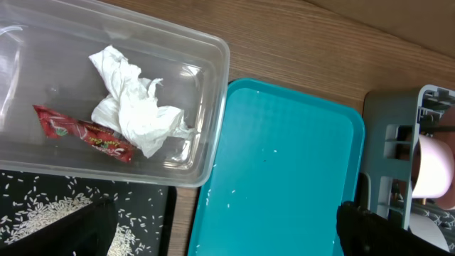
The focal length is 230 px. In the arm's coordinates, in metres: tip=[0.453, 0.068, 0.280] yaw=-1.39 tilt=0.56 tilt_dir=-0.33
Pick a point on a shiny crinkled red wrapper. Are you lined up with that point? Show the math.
Shiny crinkled red wrapper: at (78, 131)
Where the gripper would land: (175, 153)
Offset right in the picture: about -0.126 m
Offset up in the picture: about 0.033 m
Picture right, in the arm's axes = (cos(yaw), sin(yaw)) = (cos(-1.39), sin(-1.39)) = (0.180, -0.984)
Picture up, in the arm's axes = (-sin(yaw), cos(yaw)) = (0.984, 0.180)
Move = offset right * picture right + offset up * picture up = -0.126 * (0.180, -0.984) + 0.033 * (0.984, 0.180) = (0.010, 0.130) m
Target = tip + move = (0.453, 0.068) + (0.010, 0.130) = (0.463, 0.198) m
Length of the move = sqrt(0.010^2 + 0.130^2) = 0.130 m
Lined up (within 0.02 m)? 0.130 >= 0.02, so no
